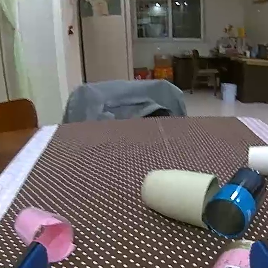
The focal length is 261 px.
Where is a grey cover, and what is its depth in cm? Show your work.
Pixel: (124, 99)
Opposite edges: (66, 103), (184, 96)
Span in the image = √((184 - 66)² + (103 - 96)²) = 118 px
Real span ≈ 50.3 cm
Depth = focal length × real span / span in the image = 261 × 50.3 / 118 = 111.3 cm
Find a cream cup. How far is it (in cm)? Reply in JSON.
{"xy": [179, 197], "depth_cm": 36.5}
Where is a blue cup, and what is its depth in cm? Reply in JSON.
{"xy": [234, 207], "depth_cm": 33.5}
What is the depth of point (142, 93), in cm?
107.3
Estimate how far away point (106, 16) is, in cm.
340.6
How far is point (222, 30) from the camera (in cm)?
466.4
